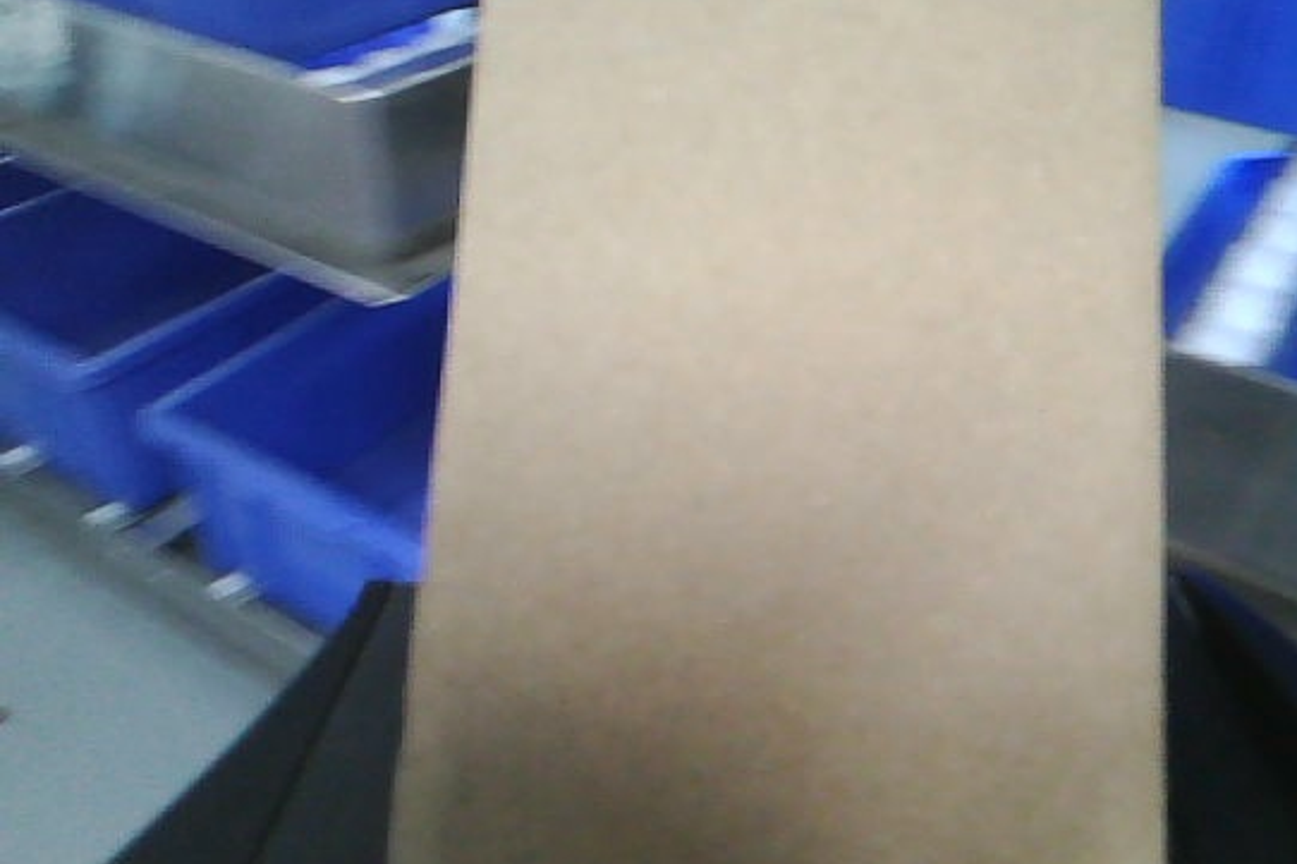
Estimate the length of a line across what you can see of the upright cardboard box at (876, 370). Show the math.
Real size: about 5.0 cm
Edge pixels: (446, 370), (1161, 370)
Apparent size = 1161 - 446 = 715 px
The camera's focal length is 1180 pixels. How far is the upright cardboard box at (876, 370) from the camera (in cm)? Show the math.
Depth = focal length * real size / apparent size = 1180 * 5.0 / 715 = 8.3 cm
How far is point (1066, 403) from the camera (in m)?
0.081
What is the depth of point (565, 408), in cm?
8.1
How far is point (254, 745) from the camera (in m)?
0.079
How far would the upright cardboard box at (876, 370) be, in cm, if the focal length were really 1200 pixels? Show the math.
Depth = focal length * real size / apparent size = 1200 * 5.0 / 715 = 8.4 cm
